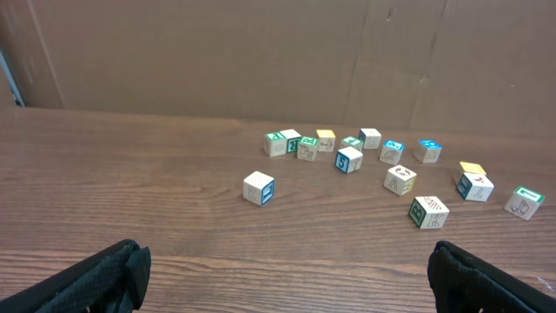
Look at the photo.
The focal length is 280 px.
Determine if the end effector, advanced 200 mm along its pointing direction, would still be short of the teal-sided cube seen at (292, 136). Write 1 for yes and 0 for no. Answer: 1
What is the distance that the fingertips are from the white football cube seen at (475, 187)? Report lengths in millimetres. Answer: 418
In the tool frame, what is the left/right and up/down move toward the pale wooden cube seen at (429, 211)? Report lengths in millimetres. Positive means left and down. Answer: -184, 138
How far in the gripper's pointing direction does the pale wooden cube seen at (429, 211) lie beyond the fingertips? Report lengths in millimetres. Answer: 207
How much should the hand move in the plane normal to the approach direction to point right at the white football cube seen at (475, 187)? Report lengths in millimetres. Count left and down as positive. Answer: -283, 144
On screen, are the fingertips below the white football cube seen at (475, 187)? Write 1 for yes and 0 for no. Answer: 1
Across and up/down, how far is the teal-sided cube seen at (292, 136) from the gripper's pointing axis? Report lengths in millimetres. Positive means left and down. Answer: -23, 110
